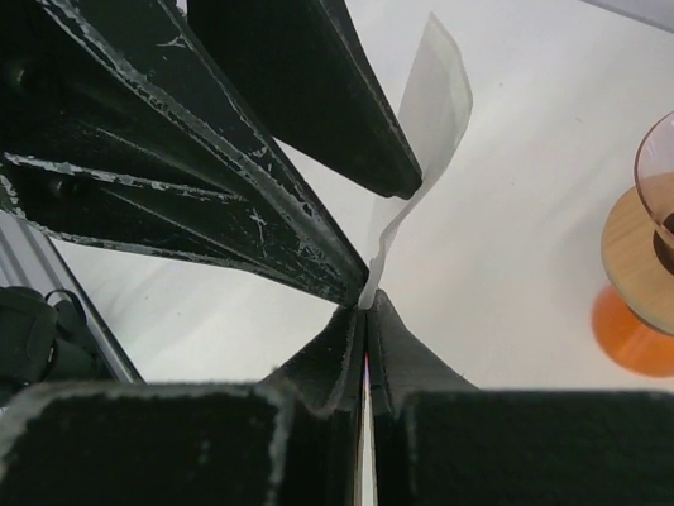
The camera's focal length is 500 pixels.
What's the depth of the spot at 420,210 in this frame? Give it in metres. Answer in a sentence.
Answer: The z-distance from the camera to the spot at 420,210 is 0.524m.
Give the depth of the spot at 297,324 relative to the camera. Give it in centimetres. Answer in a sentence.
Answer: The spot at 297,324 lies at roughly 49.7cm from the camera.
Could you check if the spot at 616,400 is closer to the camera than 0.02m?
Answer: nope
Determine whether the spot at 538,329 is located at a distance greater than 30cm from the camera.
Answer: yep
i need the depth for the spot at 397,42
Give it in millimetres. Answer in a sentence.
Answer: The spot at 397,42 appears at a camera distance of 668mm.
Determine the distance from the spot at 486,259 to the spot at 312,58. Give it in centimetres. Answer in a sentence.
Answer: A straight line from the spot at 486,259 to the spot at 312,58 would be 38.7cm long.
